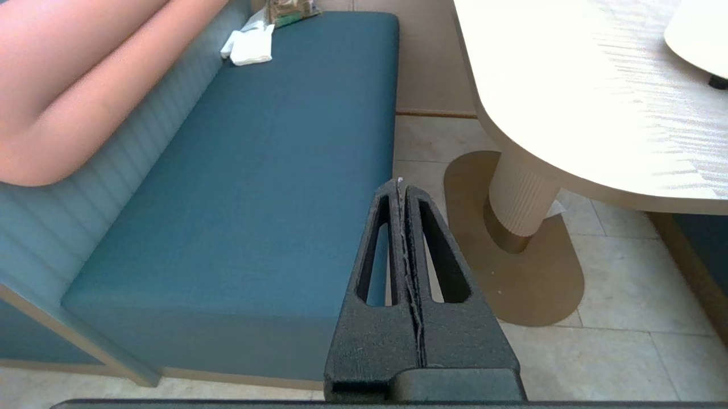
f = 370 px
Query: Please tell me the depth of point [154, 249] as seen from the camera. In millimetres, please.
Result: approx. 631 mm
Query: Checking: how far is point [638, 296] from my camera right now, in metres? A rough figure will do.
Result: approx. 1.11 m
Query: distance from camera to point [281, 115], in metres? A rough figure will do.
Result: approx. 0.89 m
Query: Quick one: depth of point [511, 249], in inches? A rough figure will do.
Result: approx. 46 in
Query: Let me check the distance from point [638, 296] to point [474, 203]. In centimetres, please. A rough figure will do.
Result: approx. 56 cm
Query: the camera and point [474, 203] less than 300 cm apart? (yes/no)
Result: yes
